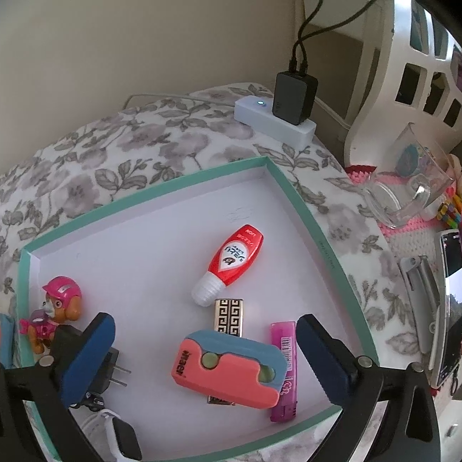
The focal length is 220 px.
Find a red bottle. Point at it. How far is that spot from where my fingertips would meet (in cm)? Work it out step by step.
Where the fingertips would meet: pixel (205, 310), depth ≈ 12.9 cm
Red bottle: pixel (238, 252), depth ≈ 16.9 cm
Ahead = object depth - fingertip depth = 16.9 - 12.9 = 4.0 cm
Right of the fingertips ≈ 2.6 cm
Down from the fingertips ≈ -3.5 cm
Straight-line distance = sqrt(ahead^2 + right^2 + down^2) = sqrt(4.0^2 + 2.6^2 + (-3.5)^2) = 5.9 cm
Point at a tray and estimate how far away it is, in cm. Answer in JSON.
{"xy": [137, 254], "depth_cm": 19.8}
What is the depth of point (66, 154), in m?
0.301
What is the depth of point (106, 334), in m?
0.093
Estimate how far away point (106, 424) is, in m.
0.111
